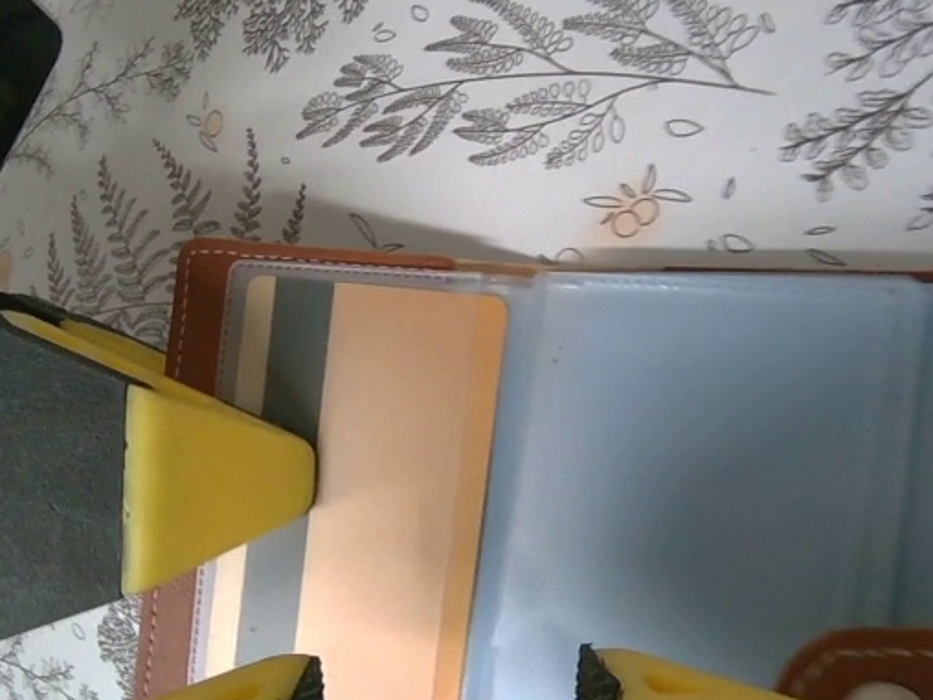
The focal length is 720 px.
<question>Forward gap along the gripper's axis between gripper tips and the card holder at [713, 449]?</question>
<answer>approximately 3.2 cm</answer>
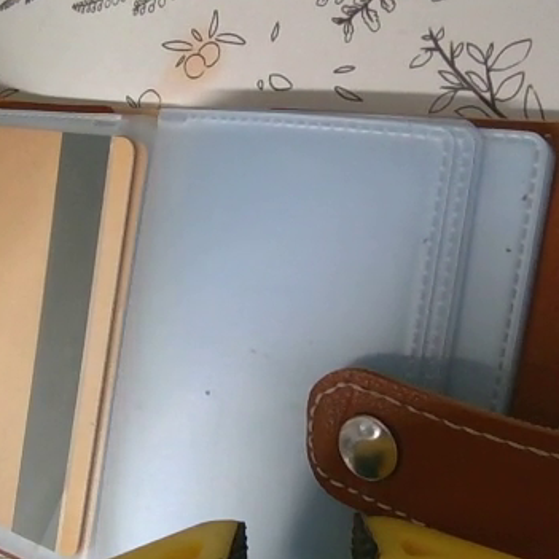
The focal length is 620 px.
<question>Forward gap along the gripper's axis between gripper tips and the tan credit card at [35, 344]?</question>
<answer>approximately 4.6 cm</answer>
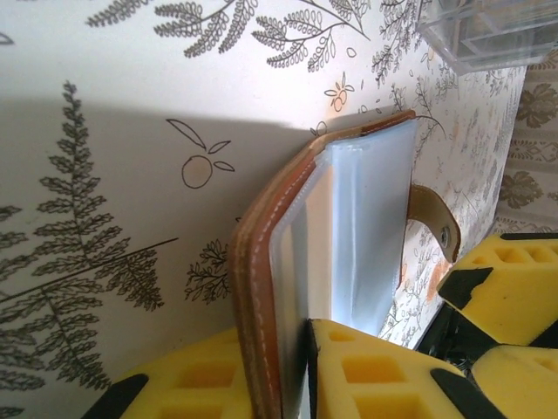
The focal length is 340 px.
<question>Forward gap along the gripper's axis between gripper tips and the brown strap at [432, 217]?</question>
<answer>approximately 9.4 cm</answer>
